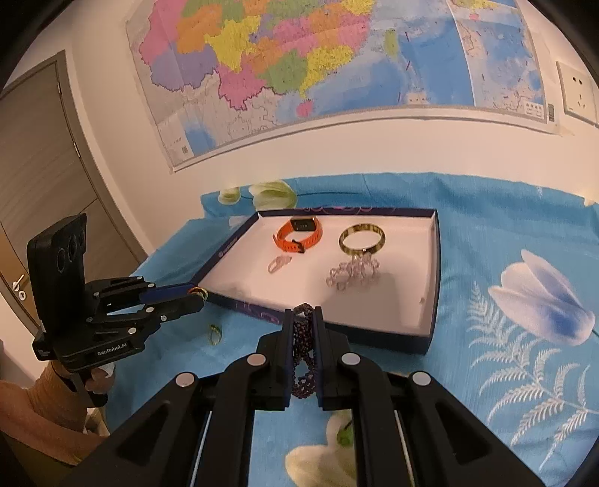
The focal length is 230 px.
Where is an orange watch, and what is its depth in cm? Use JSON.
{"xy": [310, 224], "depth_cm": 34.0}
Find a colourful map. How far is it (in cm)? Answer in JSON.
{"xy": [225, 71], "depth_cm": 32.8}
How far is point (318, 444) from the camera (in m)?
0.132
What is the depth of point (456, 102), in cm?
21.2
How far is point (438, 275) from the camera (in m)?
0.186
